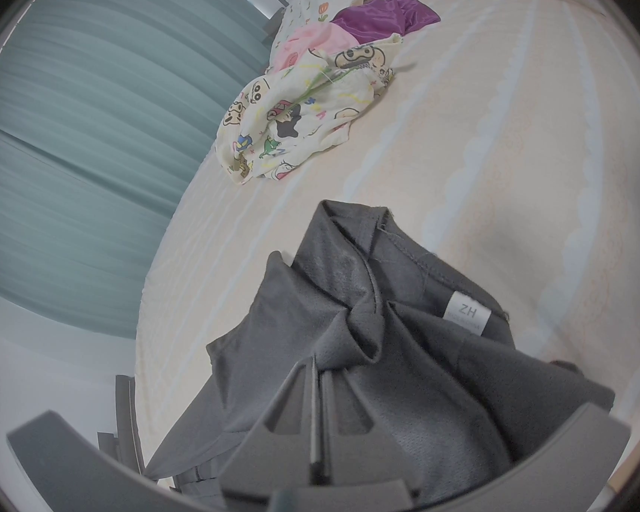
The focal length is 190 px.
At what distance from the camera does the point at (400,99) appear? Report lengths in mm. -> 152mm.
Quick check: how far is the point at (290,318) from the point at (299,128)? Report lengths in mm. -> 200mm.
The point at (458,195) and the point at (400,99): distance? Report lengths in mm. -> 128mm.
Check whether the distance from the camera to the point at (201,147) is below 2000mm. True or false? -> True.
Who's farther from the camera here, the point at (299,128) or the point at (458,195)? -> The point at (299,128).
